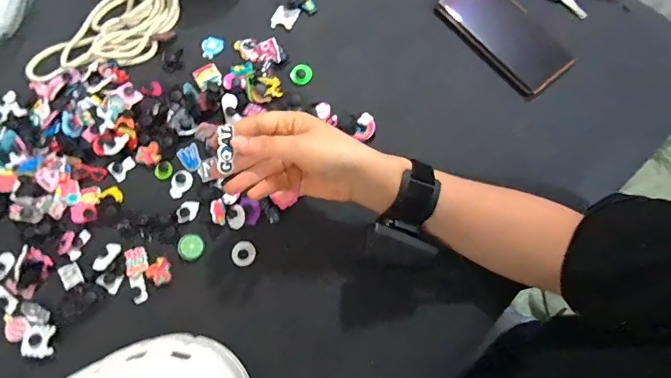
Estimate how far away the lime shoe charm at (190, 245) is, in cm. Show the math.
Opposite edges: (190, 233), (190, 261)
Actual size ≈ 3.0 cm
Size in the image = 261 - 233 = 28 px
Focal length ≈ 400 px
Depth = focal length × actual size / size in the image = 400 × 3.0 / 28 = 42.9 cm
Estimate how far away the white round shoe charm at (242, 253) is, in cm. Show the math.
Opposite edges: (243, 240), (243, 267)
Actual size ≈ 2.8 cm
Size in the image = 267 - 240 = 27 px
Depth = focal length × actual size / size in the image = 400 × 2.8 / 27 = 41.5 cm
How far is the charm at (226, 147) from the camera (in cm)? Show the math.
Opposite edges: (224, 124), (225, 175)
Actual size ≈ 4.2 cm
Size in the image = √((225 - 224)² + (175 - 124)²) = 51 px
Depth = focal length × actual size / size in the image = 400 × 4.2 / 51 = 32.9 cm
